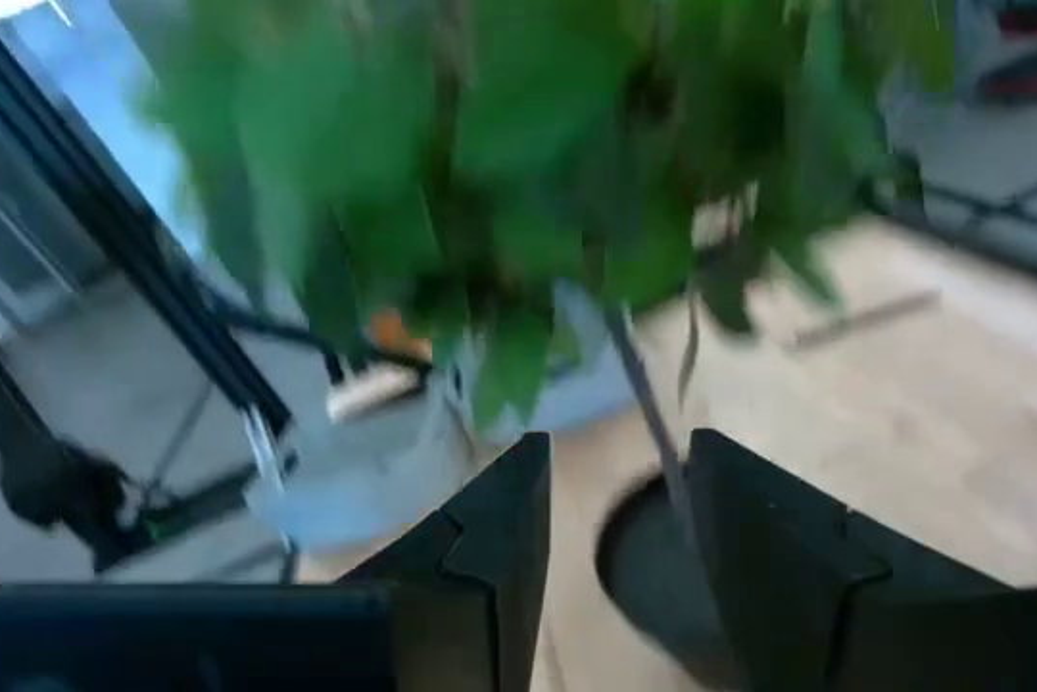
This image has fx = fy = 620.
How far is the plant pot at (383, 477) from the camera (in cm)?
56.2
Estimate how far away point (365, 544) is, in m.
0.588
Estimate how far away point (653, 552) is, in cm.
35.8
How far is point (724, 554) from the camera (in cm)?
8.8
